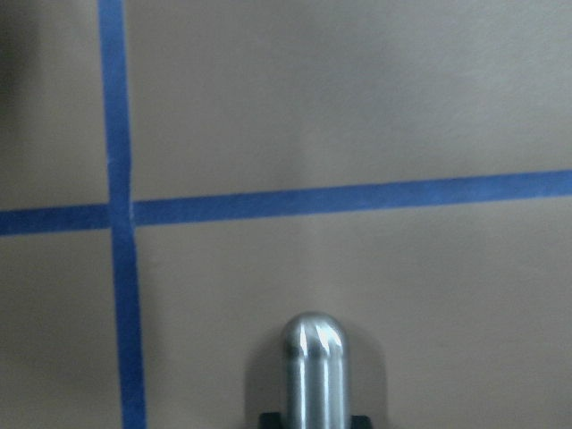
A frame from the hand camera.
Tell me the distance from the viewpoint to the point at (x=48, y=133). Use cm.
That's 16.1 cm.
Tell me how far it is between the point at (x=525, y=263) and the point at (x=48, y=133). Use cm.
~18.8 cm
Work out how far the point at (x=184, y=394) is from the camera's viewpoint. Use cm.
Close to 15.9 cm.
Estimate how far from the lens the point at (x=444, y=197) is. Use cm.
Roughly 15.6 cm from the viewpoint.
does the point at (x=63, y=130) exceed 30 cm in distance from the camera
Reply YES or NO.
NO
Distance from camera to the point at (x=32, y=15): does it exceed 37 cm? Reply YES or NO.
NO
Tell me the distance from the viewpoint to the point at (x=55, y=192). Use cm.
Depth: 16.1 cm.
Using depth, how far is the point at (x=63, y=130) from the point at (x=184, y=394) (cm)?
My estimate is 11.2 cm.
